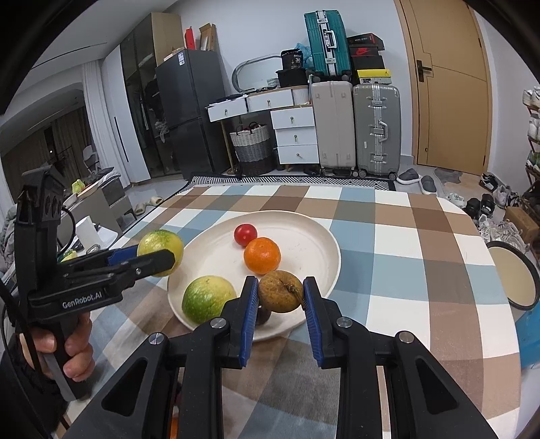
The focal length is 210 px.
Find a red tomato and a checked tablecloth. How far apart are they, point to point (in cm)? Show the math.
Red tomato: pixel (245, 234), depth ≈ 26.3 cm
Checked tablecloth: pixel (405, 270), depth ≈ 20.3 cm
Difference across the image ≈ 19.1 cm
Depth difference = 26.3 − 20.3 = 6.0 cm
Distance = √(difference across the image² + depth difference²) = √(19.1² + 6.0²) = 20.0 cm
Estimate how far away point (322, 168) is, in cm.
160.7
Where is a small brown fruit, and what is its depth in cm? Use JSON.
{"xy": [280, 291], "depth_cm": 10.9}
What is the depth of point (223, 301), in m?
0.165
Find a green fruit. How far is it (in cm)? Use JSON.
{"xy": [208, 299], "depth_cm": 15.9}
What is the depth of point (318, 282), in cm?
21.0
